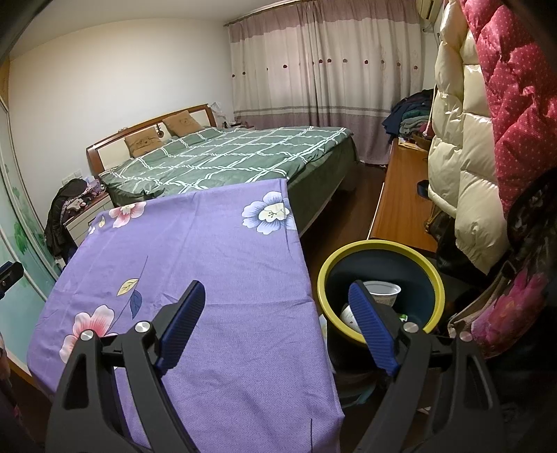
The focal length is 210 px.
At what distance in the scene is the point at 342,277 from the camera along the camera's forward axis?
40.2 cm

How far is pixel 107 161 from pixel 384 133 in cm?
329.9

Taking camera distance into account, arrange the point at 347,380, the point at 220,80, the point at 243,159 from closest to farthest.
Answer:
the point at 347,380
the point at 243,159
the point at 220,80

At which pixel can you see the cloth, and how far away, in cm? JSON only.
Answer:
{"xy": [209, 244], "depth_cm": 37.9}

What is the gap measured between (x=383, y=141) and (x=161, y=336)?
289.5 centimetres

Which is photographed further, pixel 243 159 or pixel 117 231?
pixel 243 159

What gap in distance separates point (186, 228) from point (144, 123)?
8.072ft

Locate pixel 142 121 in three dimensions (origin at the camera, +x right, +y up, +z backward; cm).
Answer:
(-164.7, 131.9, -200.9)

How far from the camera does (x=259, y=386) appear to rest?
17.2 cm

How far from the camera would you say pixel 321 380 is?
16.7 cm

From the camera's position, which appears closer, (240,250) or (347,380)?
(240,250)

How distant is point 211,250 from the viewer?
0.364m

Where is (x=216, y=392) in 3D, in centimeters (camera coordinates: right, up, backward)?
(-6.2, -17.1, -16.7)

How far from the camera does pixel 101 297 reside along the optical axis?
28.1 cm

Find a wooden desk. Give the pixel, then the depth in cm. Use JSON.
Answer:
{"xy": [400, 195], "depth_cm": 78.4}

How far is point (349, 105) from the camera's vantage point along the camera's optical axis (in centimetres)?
234.2

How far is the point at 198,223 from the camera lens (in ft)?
1.454

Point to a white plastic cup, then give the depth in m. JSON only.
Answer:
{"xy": [385, 292], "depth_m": 0.384}

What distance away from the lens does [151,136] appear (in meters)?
2.049

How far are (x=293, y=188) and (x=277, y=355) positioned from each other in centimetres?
93.5
